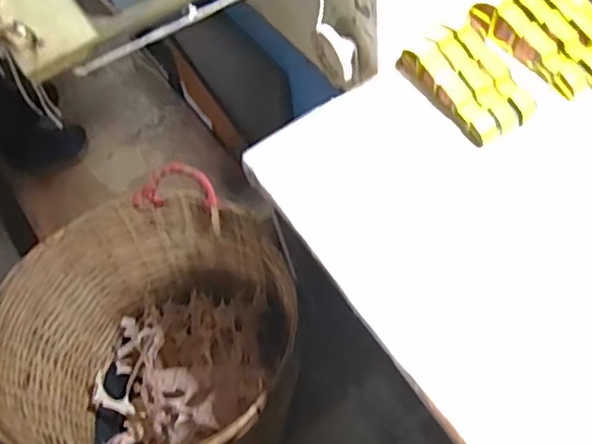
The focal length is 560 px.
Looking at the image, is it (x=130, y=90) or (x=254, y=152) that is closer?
(x=254, y=152)

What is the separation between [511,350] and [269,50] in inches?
35.43

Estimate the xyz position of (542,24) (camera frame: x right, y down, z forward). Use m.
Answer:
(0.406, -0.320, 0.933)

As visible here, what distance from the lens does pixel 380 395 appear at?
1451 mm

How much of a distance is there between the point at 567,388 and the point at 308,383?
87.5cm

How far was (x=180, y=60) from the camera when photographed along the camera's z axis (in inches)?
76.11

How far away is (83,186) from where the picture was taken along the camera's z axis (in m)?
1.95

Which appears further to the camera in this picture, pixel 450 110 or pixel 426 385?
pixel 450 110

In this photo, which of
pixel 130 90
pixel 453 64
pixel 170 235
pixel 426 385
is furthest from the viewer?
pixel 130 90

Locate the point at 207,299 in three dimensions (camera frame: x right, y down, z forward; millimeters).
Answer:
(-239, 219, 1568)

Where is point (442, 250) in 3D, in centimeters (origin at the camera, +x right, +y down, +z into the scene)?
(23.1, 4.8, 86.7)

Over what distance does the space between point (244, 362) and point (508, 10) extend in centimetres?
93.0

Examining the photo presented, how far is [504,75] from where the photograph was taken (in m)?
0.89

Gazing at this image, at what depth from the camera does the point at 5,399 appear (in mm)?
1191

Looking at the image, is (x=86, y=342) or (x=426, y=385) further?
(x=86, y=342)

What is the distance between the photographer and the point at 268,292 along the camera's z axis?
4.873 ft

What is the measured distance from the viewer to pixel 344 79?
0.98m

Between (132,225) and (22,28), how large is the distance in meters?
0.67

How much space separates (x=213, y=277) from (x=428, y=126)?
821mm

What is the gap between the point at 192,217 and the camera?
1423 mm

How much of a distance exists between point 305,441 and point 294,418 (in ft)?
0.22

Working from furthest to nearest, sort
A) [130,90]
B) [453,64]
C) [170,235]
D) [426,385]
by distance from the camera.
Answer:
[130,90] > [170,235] > [453,64] > [426,385]

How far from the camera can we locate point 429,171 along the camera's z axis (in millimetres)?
888
